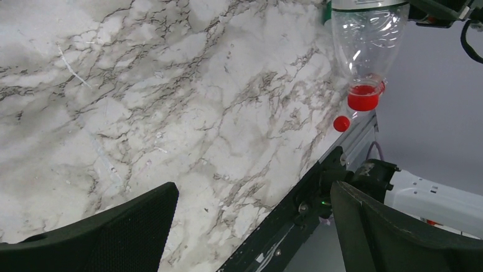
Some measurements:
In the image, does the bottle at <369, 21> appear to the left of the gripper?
No.
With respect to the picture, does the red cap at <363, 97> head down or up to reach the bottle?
Up.
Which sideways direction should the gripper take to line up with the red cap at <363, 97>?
Right.
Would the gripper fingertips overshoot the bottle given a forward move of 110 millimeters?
No.
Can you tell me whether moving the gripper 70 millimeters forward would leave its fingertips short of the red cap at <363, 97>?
Yes.
